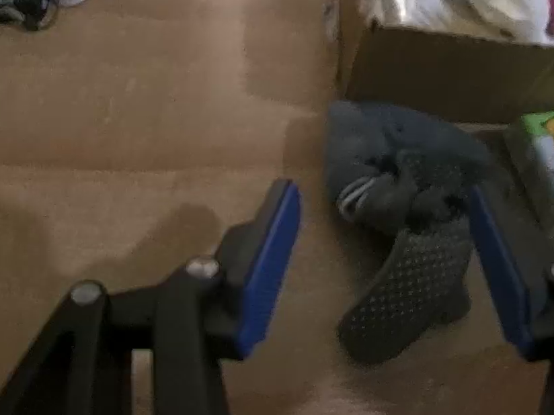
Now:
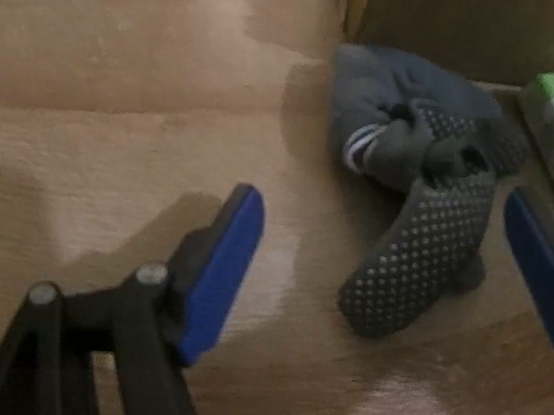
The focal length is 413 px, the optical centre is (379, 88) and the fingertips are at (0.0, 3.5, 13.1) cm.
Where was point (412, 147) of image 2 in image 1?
[398, 198]
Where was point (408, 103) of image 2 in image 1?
[396, 154]
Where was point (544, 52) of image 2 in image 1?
[526, 92]
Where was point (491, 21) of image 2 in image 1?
[471, 71]
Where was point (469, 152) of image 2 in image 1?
[452, 198]
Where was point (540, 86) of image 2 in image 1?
[523, 126]
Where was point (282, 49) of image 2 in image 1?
[279, 104]
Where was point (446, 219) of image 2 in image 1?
[429, 262]
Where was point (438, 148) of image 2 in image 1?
[422, 196]
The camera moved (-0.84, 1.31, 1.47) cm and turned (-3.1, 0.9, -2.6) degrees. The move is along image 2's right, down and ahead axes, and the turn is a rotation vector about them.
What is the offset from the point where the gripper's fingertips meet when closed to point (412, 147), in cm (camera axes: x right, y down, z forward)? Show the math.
Same point in image 1: (398, 198)
Lens distortion: too large to triangulate
Depth ≈ 13.3 cm
Right of the camera = (x - centre x) × depth / focal length = (412 - 379) × 13.3 / 413 = 1.1 cm
Down from the camera = (y - centre y) × depth / focal length = (147 - 88) × 13.3 / 413 = 1.9 cm
Offset = (right, down, depth) - fingertips = (1.1, 1.9, 13.3) - (0.0, 3.5, 13.1) = (1.1, -1.6, 0.2) cm
If I closed now, would that point be between the fingertips? maybe
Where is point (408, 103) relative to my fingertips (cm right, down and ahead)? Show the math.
Same point in image 1: (396, 154)
Lens distortion: small
Corrected for the turn = (396, 154) rotated by (3.1, -0.9, 2.6) degrees = (387, 132)
Parallax in y = 132 - 103 = 29 px
Pixels from centre = 132 - 88 = 44 px
Depth = (focal length × move down - pixels from centre × move ahead) / parallax = (413 × 1.31 - 44 × 1.47) / 29 = (541.03 - 64.68) / 29 = 476.35 / 29 = 16.4 cm
Right of the camera = (x - centre x) × depth / focal length = (408 - 379) × 16.4 / 413 = 1.2 cm
Down from the camera = (y - centre y) × depth / focal length = (103 - 88) × 16.4 / 413 = 0.6 cm
Offset = (right, down, depth) - fingertips = (1.2, 0.6, 16.4) - (0.0, 3.5, 13.1) = (1.2, -2.9, 3.3) cm
If I closed now, would that point be between the fingertips? no
